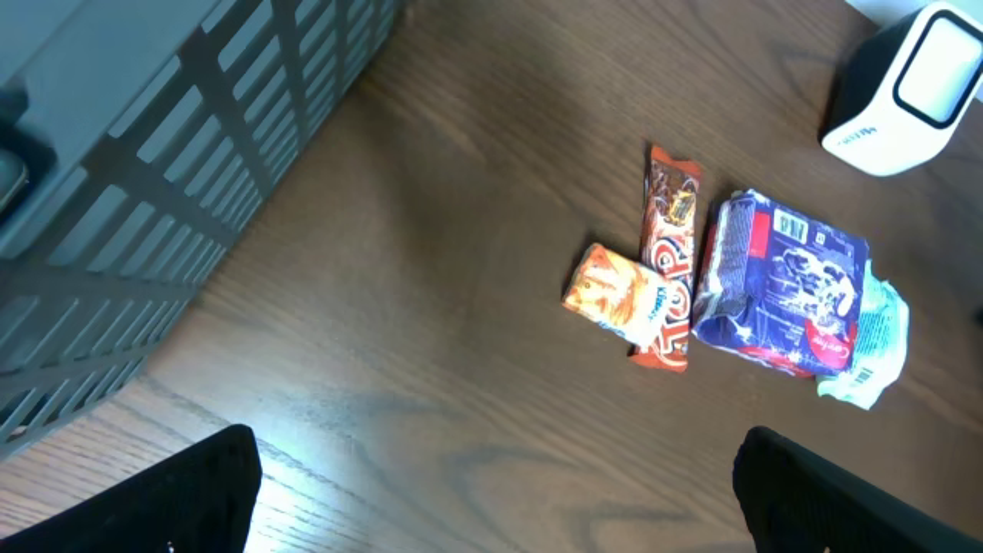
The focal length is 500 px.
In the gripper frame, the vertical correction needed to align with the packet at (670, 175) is 0.032 m down.
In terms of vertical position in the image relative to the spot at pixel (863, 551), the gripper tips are further up.
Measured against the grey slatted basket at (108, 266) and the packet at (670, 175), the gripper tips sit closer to the grey slatted basket.
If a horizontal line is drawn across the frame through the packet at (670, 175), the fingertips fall below it.
